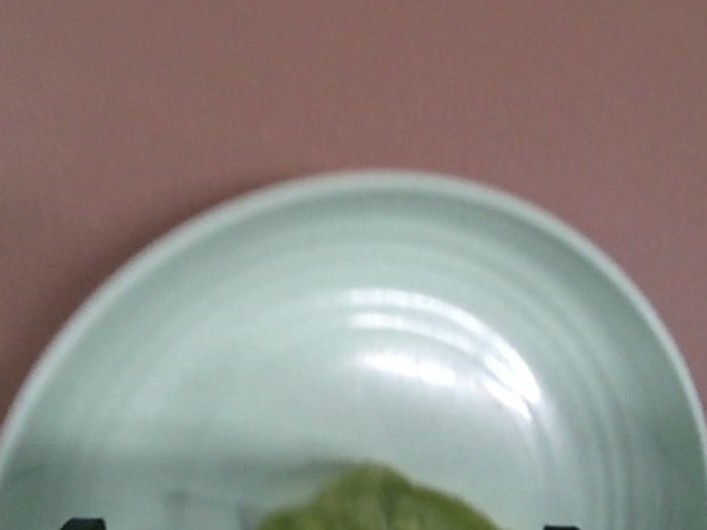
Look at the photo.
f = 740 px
The spot at pixel (96, 487) is at a depth of 18 cm.
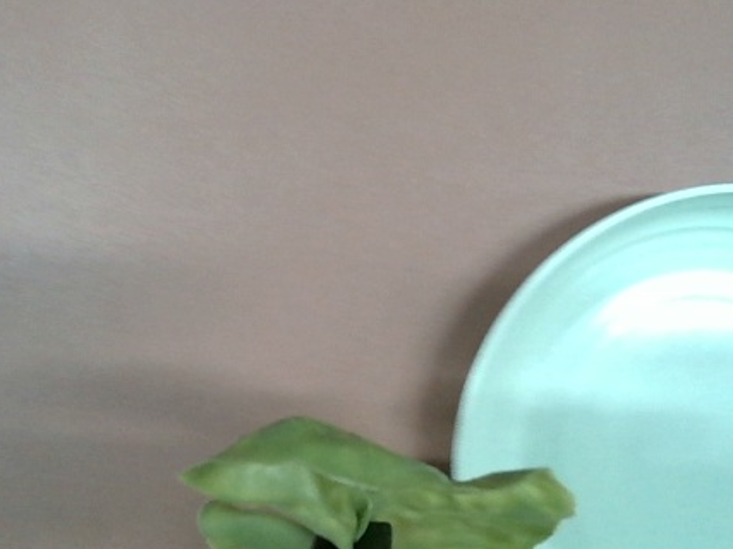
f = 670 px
The spot at pixel (323, 366) is at a depth of 25 cm.
